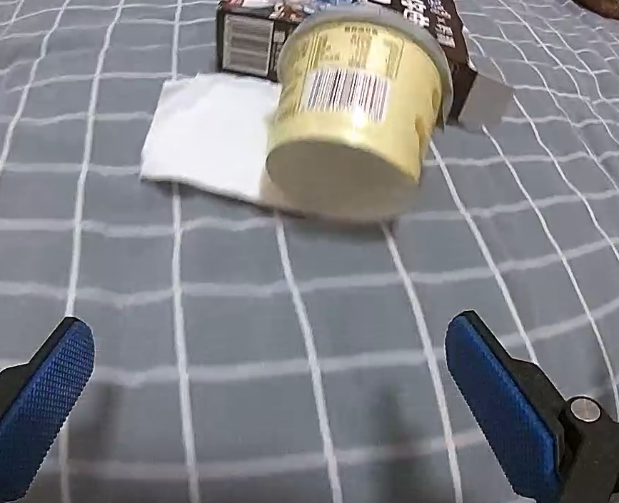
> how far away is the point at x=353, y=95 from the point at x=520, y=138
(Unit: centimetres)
About 16.8 cm
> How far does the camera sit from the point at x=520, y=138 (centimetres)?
About 26.7 cm
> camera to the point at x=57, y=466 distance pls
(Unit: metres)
About 0.125 m
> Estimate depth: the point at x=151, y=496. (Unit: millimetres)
About 129 mm
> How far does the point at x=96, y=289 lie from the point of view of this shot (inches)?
About 6.6 in
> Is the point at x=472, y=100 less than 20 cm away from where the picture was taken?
No
